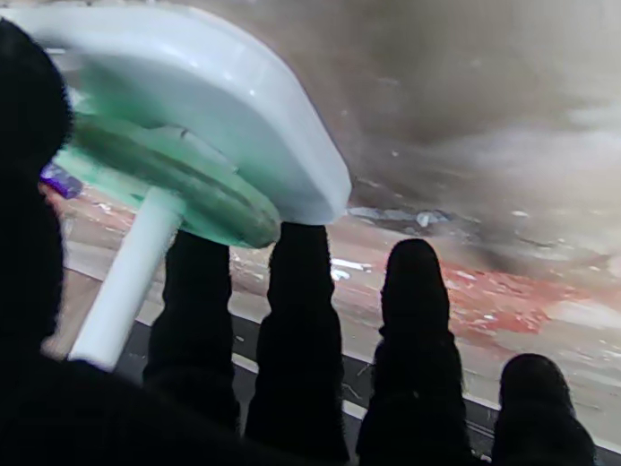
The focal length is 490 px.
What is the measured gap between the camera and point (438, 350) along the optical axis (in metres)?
0.130

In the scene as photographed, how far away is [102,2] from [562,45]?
0.251 feet

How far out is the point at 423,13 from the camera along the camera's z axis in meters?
0.069

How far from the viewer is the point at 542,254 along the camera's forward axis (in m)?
0.143

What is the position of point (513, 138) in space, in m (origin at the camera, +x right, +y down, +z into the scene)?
(0.037, -0.018, 0.092)

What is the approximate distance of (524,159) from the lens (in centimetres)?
9.8

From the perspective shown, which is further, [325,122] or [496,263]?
[496,263]

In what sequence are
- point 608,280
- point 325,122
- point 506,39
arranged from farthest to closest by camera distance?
point 608,280, point 325,122, point 506,39

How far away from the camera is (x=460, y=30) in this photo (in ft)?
0.231

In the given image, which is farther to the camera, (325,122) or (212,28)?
(325,122)

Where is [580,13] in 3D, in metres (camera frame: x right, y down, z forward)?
(0.034, -0.027, 0.062)

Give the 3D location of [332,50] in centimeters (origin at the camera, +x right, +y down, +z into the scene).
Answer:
(0.4, -3.1, 8.3)

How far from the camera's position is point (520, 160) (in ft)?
0.325

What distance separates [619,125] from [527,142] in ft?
0.050

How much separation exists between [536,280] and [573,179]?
0.076 m

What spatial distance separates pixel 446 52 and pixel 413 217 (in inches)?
2.77

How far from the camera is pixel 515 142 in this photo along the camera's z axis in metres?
0.093

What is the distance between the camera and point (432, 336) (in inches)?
5.18

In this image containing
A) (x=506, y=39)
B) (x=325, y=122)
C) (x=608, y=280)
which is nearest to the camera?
(x=506, y=39)

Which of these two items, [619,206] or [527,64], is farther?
[619,206]

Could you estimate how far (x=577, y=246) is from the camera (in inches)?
5.15

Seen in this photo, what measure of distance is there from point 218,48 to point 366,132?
40mm
